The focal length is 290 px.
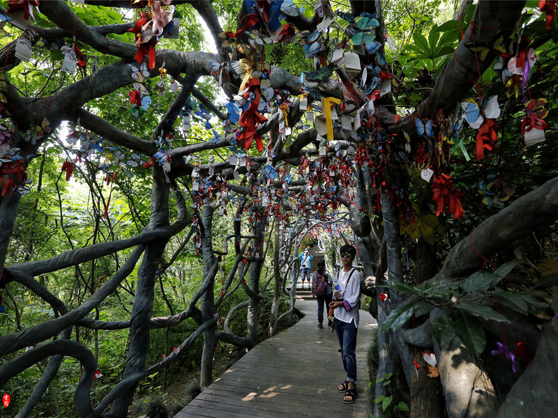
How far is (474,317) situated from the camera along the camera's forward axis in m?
1.37

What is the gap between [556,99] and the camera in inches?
71.5

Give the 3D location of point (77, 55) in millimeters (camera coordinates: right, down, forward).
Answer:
(-1193, -908, 1702)

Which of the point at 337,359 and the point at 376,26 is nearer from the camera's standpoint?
the point at 376,26

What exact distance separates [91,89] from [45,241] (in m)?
3.87

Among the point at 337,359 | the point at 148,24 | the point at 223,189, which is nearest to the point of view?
the point at 148,24

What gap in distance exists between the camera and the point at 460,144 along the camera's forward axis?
1561mm

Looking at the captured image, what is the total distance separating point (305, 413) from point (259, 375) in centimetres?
117

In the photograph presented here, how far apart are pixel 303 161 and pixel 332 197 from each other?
1.31 metres

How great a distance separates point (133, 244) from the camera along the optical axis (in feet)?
9.44

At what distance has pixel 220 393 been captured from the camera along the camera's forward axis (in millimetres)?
3810

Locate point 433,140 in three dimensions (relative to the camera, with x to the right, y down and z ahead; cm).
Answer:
(97, -43, 182)

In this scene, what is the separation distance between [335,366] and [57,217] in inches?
218

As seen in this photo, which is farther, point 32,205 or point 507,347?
point 32,205

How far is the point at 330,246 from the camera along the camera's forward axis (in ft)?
52.3

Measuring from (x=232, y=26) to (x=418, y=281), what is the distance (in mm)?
4670

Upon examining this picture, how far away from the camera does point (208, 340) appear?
4501mm

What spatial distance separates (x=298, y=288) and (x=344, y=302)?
1095cm

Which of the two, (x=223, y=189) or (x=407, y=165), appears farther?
(x=223, y=189)

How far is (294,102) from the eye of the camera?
2.39 metres

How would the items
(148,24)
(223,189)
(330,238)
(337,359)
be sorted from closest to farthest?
(148,24) < (223,189) < (337,359) < (330,238)

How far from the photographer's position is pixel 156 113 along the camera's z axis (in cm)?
419

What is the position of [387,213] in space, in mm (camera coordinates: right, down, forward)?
(1082, 45, 2886)
